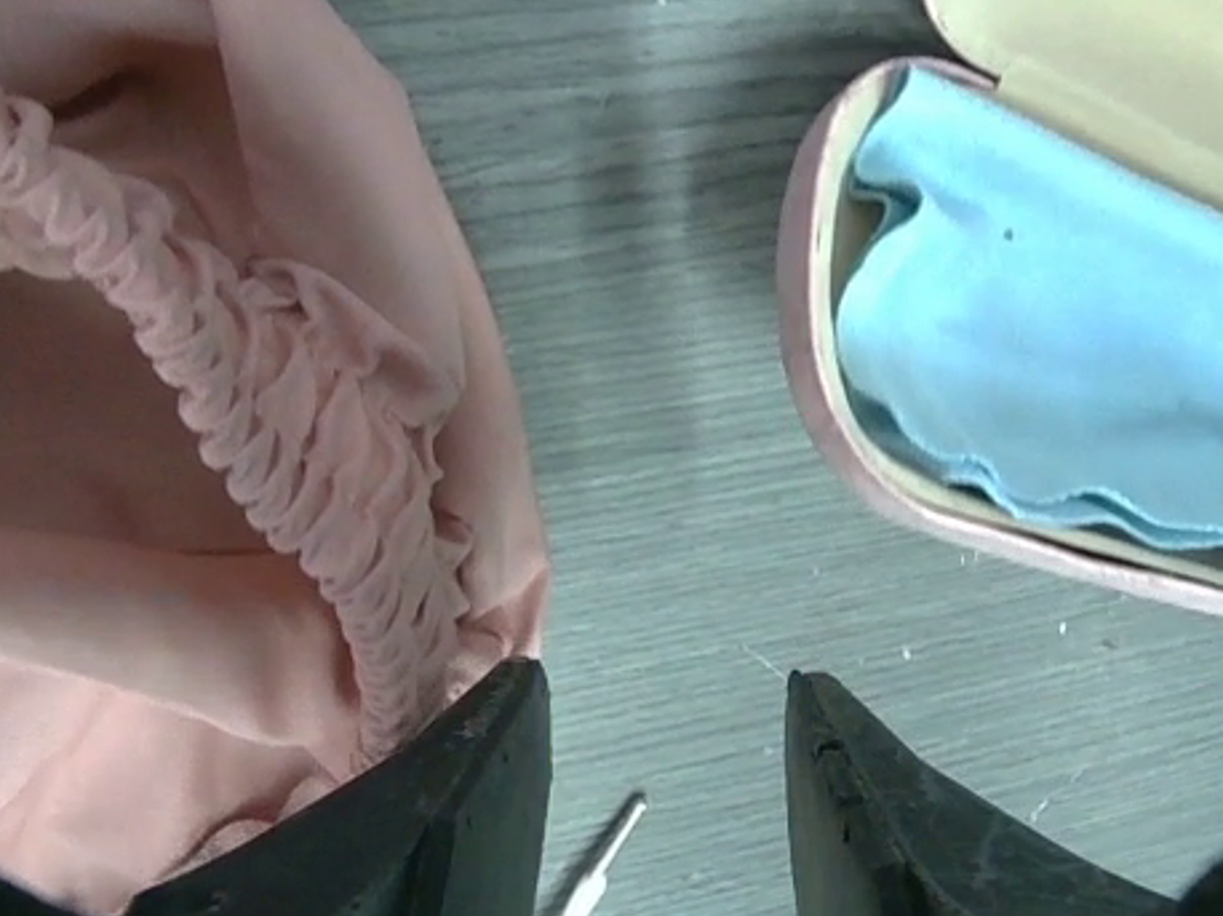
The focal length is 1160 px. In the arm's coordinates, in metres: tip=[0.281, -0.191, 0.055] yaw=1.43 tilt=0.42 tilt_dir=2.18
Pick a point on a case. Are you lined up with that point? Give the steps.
Case: pixel (805, 217)
Where the gripper would land: (583, 521)
Offset right in the picture ≈ 0.021 m
Offset up in the picture ≈ 0.057 m
Picture right, in the arm's axes = (cos(yaw), sin(yaw)) = (cos(1.43), sin(1.43)) = (0.140, 0.990)
Picture up, in the arm's axes = (-sin(yaw), cos(yaw)) = (-0.990, 0.140)
Move = offset right × picture right + offset up × picture up = 0.021 × (0.140, 0.990) + 0.057 × (-0.990, 0.140) = (-0.053, 0.029) m
Goal = tip + move = (0.281, -0.191) + (-0.053, 0.029) = (0.228, -0.162) m
Distance to move = √((-0.053)² + 0.029²) = 0.060 m
Lined up (within 0.02 m)? 0.060 ≥ 0.02, so no
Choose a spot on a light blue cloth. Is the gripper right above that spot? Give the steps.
Light blue cloth: pixel (1144, 372)
Where the gripper would land: (583, 521)
Offset right in the picture ≈ 0.081 m
Offset up in the picture ≈ 0.024 m
Picture right, in the arm's axes = (cos(yaw), sin(yaw)) = (cos(1.43), sin(1.43)) = (0.140, 0.990)
Picture up, in the arm's axes = (-sin(yaw), cos(yaw)) = (-0.990, 0.140)
Move = offset right × picture right + offset up × picture up = 0.081 × (0.140, 0.990) + 0.024 × (-0.990, 0.140) = (-0.012, 0.084) m
Goal = tip + move = (0.281, -0.191) + (-0.012, 0.084) = (0.269, -0.107) m
Distance to move = √((-0.012)² + 0.084²) = 0.085 m
Lined up (within 0.02 m)? 0.085 ≥ 0.02, so no
